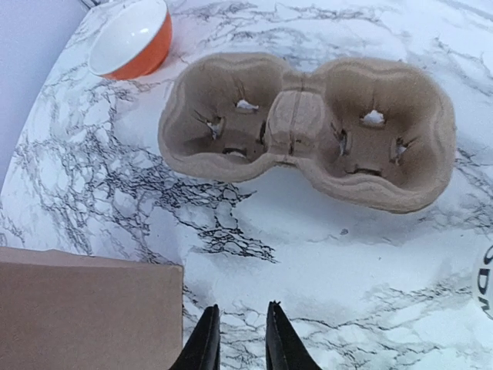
remaining gripper advance to the orange bowl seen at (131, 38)	283 millimeters
tool-frame up/down offset to the brown pulp cup carrier	up by 46 millimeters
wrist cam up-down from the gripper's centerline to the orange bowl	up by 128 millimeters
sideways offset of the brown pulp cup carrier from fingertips	right by 43 millimeters
the orange bowl left or right of hand	left
